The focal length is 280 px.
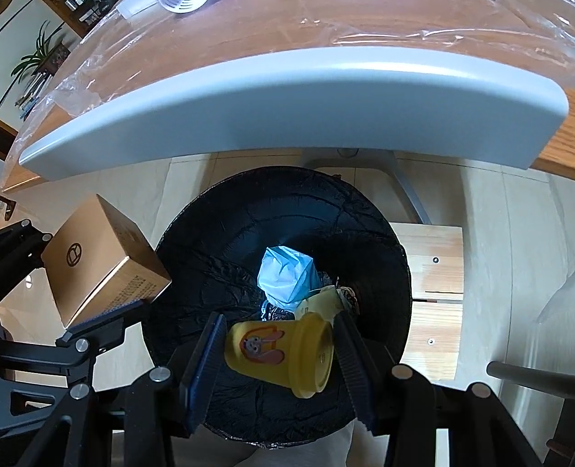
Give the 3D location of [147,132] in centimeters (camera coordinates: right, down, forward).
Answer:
(-5.6, -4.2, 9.8)

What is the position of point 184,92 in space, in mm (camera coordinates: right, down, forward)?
(-33, -46, 78)

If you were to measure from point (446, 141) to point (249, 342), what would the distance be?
0.341 feet

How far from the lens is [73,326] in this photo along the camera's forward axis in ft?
0.346

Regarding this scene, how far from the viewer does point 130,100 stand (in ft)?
0.284

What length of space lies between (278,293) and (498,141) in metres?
0.309

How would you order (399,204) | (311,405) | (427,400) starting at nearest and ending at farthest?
1. (427,400)
2. (311,405)
3. (399,204)

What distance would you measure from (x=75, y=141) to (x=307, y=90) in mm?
116

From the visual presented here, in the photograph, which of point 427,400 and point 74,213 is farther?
point 74,213

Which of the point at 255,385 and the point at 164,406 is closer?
the point at 164,406

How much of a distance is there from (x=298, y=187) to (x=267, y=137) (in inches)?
6.14

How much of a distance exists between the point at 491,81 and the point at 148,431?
0.123 meters

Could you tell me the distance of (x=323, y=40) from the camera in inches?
3.76

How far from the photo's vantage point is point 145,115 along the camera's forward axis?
0.288 feet

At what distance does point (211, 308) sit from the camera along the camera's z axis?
31.7cm

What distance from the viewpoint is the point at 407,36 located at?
8.5 cm

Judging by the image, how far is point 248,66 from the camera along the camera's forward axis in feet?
0.233

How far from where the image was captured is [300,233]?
325mm

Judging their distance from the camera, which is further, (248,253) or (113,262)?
(248,253)

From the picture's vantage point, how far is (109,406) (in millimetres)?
58

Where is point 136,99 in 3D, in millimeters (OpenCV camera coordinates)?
(-56, -51, 85)

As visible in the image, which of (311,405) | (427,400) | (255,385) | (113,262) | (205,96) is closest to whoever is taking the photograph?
(427,400)

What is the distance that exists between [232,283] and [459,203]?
81.5 centimetres
